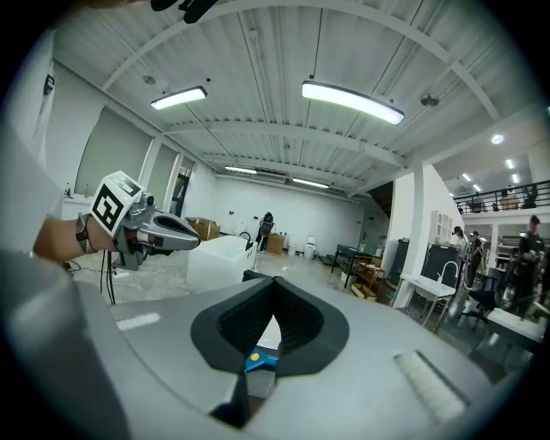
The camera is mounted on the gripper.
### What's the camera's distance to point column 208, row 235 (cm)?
It's 417 cm away.

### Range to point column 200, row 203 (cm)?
It's about 510 cm away.

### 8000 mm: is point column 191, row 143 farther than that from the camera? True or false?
false

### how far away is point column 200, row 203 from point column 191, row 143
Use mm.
Roughly 2467 mm in a straight line.

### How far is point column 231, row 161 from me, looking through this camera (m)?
The depth is 4.16 m.

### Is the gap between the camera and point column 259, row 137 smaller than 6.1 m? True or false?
true

